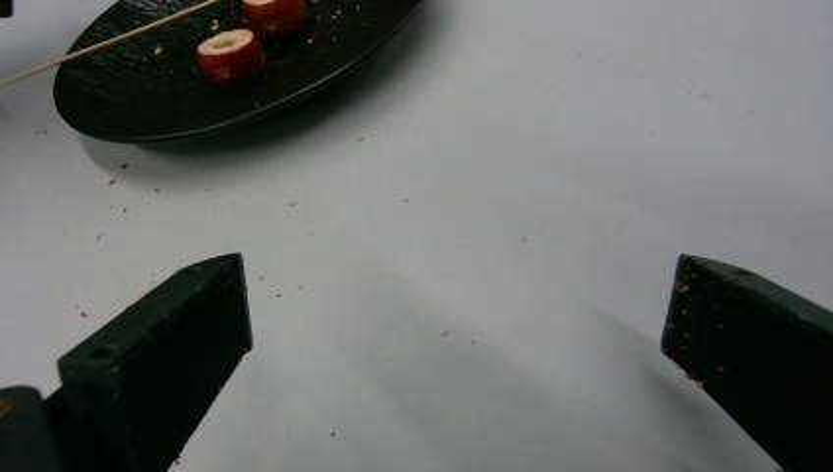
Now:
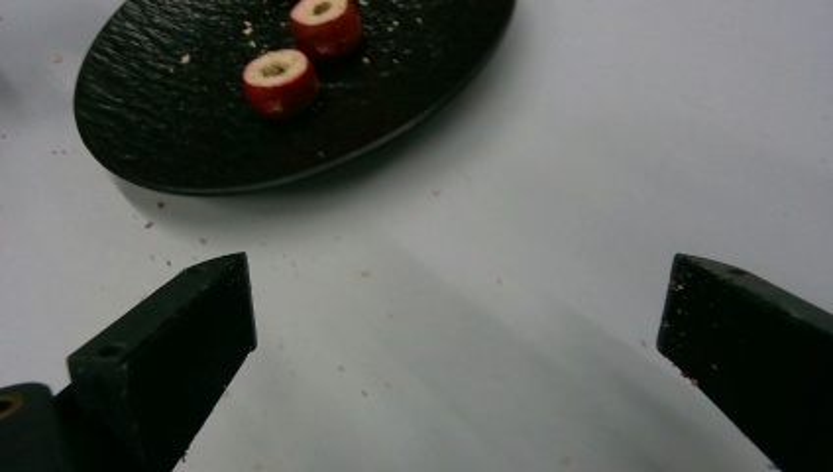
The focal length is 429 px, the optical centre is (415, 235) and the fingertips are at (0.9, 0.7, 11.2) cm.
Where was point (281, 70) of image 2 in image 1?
[230, 43]
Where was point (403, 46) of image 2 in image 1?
[343, 28]
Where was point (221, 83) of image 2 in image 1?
[186, 67]
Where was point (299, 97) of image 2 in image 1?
[245, 65]
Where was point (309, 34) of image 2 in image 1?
[258, 13]
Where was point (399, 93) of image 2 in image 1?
[333, 58]
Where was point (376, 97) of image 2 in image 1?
[314, 66]
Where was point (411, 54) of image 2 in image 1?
[348, 32]
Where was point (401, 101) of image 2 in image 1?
[332, 63]
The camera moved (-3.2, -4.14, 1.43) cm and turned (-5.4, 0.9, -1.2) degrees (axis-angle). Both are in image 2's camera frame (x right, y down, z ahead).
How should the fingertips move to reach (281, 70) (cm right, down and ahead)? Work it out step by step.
In image 1: (230, 43)
Lens distortion: small
Corrected for the turn = (230, 43) rotated by (5.4, -0.9, 1.2) degrees = (217, -14)
Disparity in y = -14 - 70 = -84 px
Pixels from centre = -14 - 235 = -249 px
Depth = (focal length * move down - pixels from centre * move ahead) / disparity = (429 * (-4.14) - (-249) * 1.43) / (-84) = (-1776.06 - (-356.07)) / (-84) = -1419.99 / (-84) = 16.9 cm
Right of the camera = (x - centre x) * depth / focal length = (281 - 415) * 16.9 / 429 = -5.3 cm
Down from the camera = (y - centre y) * depth / focal length = (70 - 235) * 16.9 / 429 = -6.5 cm
From the fingertips = (right, down, depth) - fingertips = (-5.3, -6.5, 16.9) - (0.9, 0.7, 11.2) = (-6.2, -7.2, 5.7) cm
Between the fingers? no
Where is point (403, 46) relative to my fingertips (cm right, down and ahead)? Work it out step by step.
In image 1: (343, 28)
Lens distortion: small
Corrected for the turn = (343, 28) rotated by (5.4, -0.9, 1.2) degrees = (337, -27)
Disparity in y = -27 - 46 = -73 px
Pixels from centre = -27 - 235 = -262 px
Depth = (focal length * move down - pixels from centre * move ahead) / disparity = (429 * (-4.14) - (-262) * 1.43) / (-73) = (-1776.06 - (-374.66)) / (-73) = -1401.4 / (-73) = 19.2 cm
Right of the camera = (x - centre x) * depth / focal length = (403 - 415) * 19.2 / 429 = -0.5 cm
Down from the camera = (y - centre y) * depth / focal length = (46 - 235) * 19.2 / 429 = -8.5 cm
From the fingertips = (right, down, depth) - fingertips = (-0.5, -8.5, 19.2) - (0.9, 0.7, 11.2) = (-1.4, -9.2, 8.0) cm
Between the fingers? no
